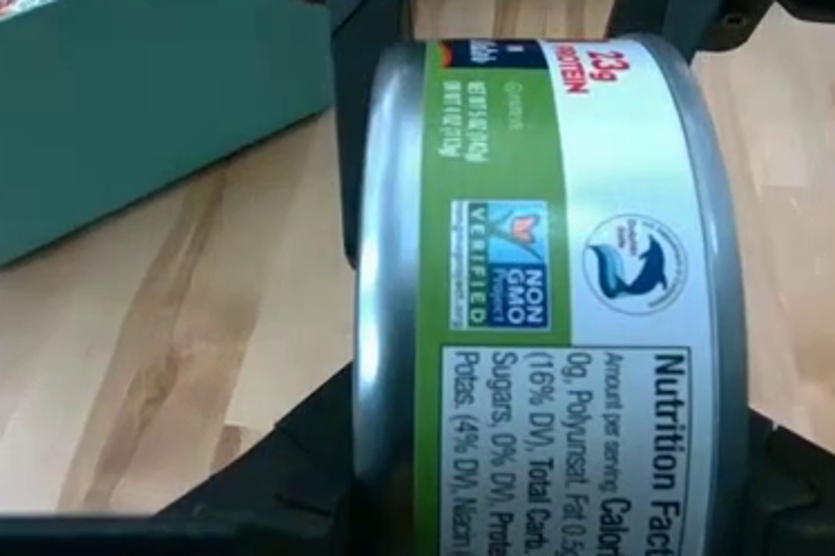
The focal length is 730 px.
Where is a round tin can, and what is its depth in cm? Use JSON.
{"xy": [550, 333], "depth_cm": 6.0}
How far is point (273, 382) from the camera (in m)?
0.288
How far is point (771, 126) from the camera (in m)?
0.369
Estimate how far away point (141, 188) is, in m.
0.343
